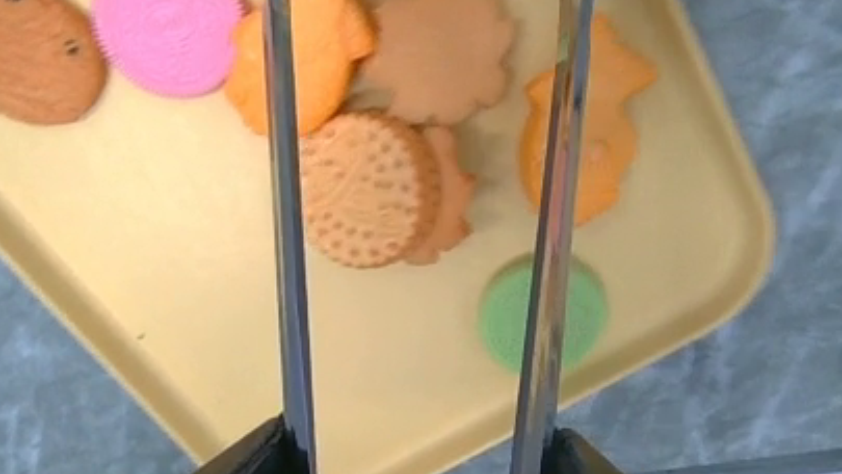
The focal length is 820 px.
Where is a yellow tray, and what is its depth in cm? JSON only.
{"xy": [132, 213], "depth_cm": 26.8}
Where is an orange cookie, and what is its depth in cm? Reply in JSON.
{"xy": [445, 32], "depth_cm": 23.5}
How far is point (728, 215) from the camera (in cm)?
28.0
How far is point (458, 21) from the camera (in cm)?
23.4
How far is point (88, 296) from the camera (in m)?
0.280
